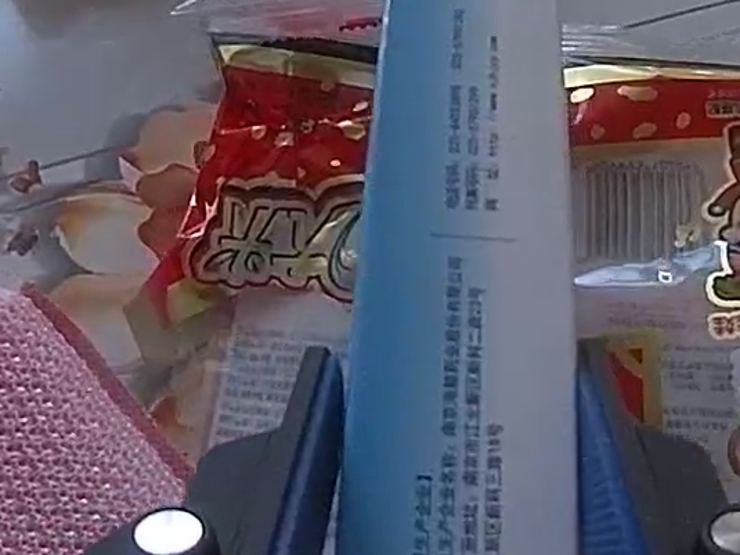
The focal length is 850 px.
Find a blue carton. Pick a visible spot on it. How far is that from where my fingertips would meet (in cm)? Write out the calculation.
Where the fingertips would meet: at (438, 391), depth: about 13.1 cm
Blue carton: at (462, 346), depth: about 11.4 cm
Forward = object depth - fingertip depth = 11.4 - 13.1 = -1.7 cm
Right of the fingertips: about 0.3 cm
Down from the fingertips: about -1.1 cm
Total distance = sqrt(forward^2 + right^2 + down^2) = sqrt((-1.7)^2 + 0.3^2 + (-1.1)^2) = 2.0 cm
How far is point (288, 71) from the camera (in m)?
0.219
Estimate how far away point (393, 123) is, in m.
0.134
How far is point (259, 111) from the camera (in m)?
0.217
